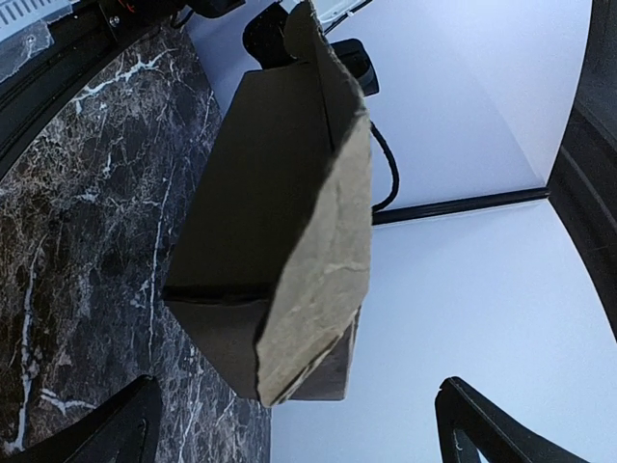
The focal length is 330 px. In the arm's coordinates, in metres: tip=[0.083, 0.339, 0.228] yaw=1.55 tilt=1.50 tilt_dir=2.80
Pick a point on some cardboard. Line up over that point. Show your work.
Cardboard: pixel (266, 323)
Where the gripper would land: left of the image
Error right in the image: about -0.058 m, after correcting for the viewing angle (in raw pixels, the point is right of the landing spot)
Error up in the image: about -0.005 m
Image right, in the arm's axes = (cos(yaw), sin(yaw)) = (cos(1.55), sin(1.55)) = (0.021, 1.000)
Image up, in the arm's axes = (-sin(yaw), cos(yaw)) = (-1.000, 0.021)
Move = error right * image right + error up * image up = -0.058 * (0.021, 1.000) + (-0.005) * (-1.000, 0.021) = (0.004, -0.058) m
New position = tip + move = (0.083, 0.339) + (0.004, -0.058) = (0.087, 0.281) m
Distance to move = sqrt(0.004^2 + (-0.058)^2) = 0.058 m
Lined up before moving (within 0.02 m)? 0.058 >= 0.02, so no
